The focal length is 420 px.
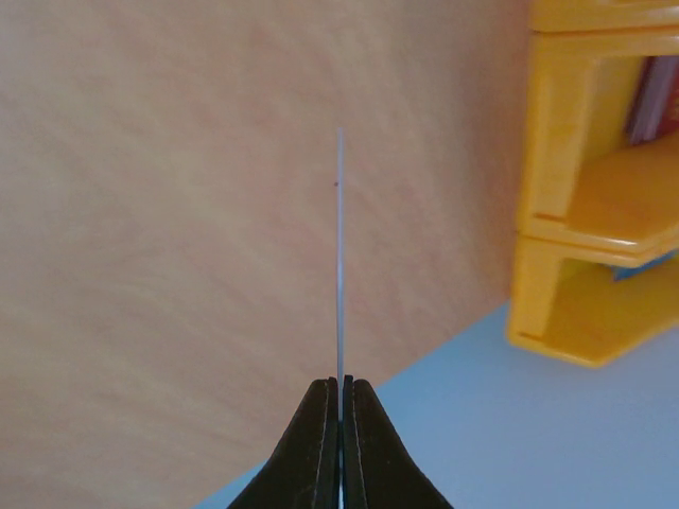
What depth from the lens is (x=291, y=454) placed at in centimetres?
6.0

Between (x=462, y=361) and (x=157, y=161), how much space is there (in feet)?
1.039

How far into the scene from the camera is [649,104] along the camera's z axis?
0.881 feet

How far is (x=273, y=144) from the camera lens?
0.204 metres

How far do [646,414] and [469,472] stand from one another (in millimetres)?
139

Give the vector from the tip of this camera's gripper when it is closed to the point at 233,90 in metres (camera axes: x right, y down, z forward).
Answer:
(-0.046, -0.105, 0.087)

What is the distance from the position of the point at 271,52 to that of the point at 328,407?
0.156 m

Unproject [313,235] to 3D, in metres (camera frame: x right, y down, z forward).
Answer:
(-0.013, -0.009, 0.245)

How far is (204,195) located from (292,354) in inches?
5.61

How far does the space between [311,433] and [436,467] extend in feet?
1.072

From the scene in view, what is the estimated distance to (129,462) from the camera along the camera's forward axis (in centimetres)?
30.7

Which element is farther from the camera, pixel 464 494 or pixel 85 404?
pixel 464 494

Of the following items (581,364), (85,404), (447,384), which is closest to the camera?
(85,404)

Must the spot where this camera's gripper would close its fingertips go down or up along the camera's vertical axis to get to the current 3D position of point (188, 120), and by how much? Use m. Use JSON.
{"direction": "up", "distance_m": 0.092}

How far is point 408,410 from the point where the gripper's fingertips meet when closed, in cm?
31.5

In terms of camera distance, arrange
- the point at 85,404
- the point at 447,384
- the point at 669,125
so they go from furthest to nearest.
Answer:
the point at 447,384
the point at 669,125
the point at 85,404

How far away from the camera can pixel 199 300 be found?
242mm

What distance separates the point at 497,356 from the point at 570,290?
0.283 ft

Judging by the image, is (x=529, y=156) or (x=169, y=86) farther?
(x=529, y=156)

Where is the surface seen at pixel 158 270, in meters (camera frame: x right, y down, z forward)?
(-0.095, 0.010, 0.221)

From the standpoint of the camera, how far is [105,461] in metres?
0.296

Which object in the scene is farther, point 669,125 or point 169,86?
point 669,125

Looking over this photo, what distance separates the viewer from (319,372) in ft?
1.064

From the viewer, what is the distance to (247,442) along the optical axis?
0.345 metres

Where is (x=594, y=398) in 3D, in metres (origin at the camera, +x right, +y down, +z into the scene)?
(0.205, 0.117, 0.328)

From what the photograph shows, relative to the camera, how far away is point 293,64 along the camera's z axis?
0.607 feet

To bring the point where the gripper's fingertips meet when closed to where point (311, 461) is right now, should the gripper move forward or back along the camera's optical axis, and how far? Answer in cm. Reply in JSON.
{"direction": "back", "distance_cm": 3.4}
